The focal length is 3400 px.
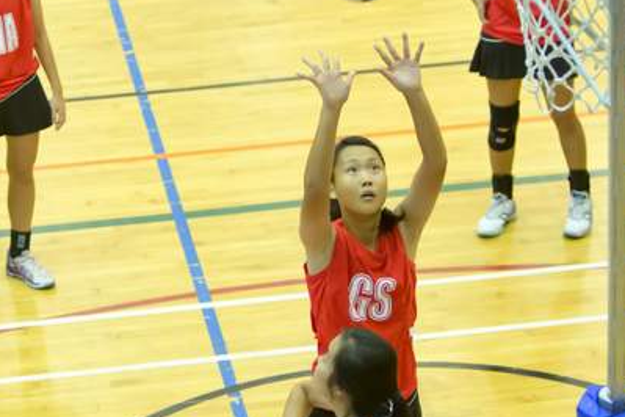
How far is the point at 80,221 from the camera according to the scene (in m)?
17.6

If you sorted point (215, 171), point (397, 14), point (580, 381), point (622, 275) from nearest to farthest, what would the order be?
1. point (622, 275)
2. point (580, 381)
3. point (215, 171)
4. point (397, 14)

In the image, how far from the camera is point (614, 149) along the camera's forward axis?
797 cm

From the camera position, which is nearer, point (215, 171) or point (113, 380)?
point (113, 380)

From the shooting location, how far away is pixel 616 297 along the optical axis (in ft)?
27.0

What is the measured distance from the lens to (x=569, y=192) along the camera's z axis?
17.5 metres

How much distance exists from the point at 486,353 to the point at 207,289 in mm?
1784

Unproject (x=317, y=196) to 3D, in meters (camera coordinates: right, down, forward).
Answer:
(0.01, -0.03, 9.91)

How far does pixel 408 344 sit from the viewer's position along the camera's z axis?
10687 mm

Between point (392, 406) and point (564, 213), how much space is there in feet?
27.7

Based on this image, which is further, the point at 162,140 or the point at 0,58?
the point at 162,140

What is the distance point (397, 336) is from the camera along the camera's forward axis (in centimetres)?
1055

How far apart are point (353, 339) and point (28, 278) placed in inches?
307

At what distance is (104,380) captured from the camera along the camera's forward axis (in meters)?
14.9

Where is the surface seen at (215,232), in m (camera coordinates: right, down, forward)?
(-0.49, 0.12, 17.19)

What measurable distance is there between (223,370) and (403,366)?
441 cm

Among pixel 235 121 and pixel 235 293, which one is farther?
pixel 235 121

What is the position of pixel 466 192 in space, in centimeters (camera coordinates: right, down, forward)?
(80, -9, 1778)

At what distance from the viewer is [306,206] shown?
32.7 ft

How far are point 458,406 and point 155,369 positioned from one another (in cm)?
152

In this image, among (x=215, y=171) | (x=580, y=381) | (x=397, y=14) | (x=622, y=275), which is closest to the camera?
(x=622, y=275)

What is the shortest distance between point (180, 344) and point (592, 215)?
273 centimetres

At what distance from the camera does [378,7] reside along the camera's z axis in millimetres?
21863
